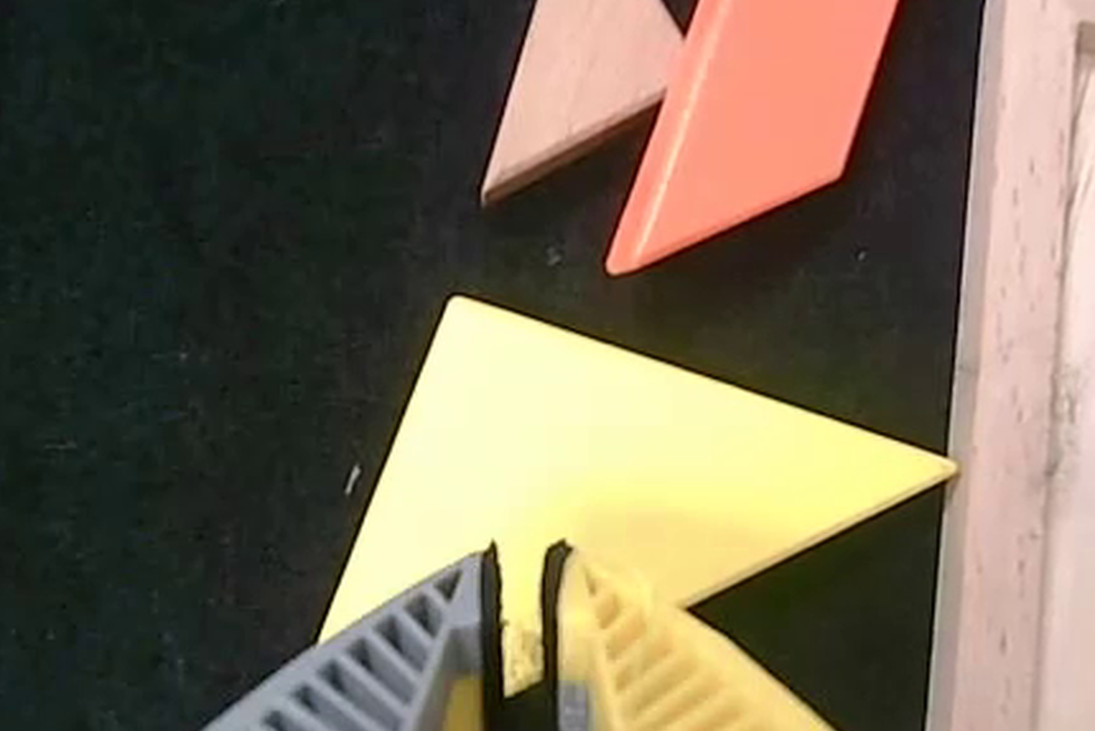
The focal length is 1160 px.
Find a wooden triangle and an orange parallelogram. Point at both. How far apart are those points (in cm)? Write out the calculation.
Wooden triangle: at (581, 42), depth ~ 15.5 cm
Orange parallelogram: at (777, 57), depth ~ 14.9 cm
Difference across the image ~ 2.5 cm
Depth difference = 15.5 - 14.9 = 0.6 cm
Distance = sqrt(difference across the image**2 + depth difference**2) = sqrt(2.5**2 + 0.6**2) = 2.6 cm
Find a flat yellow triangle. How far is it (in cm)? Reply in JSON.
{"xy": [612, 464], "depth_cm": 14.0}
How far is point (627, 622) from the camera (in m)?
0.117
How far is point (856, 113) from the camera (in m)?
0.153
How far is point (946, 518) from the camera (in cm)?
15.1
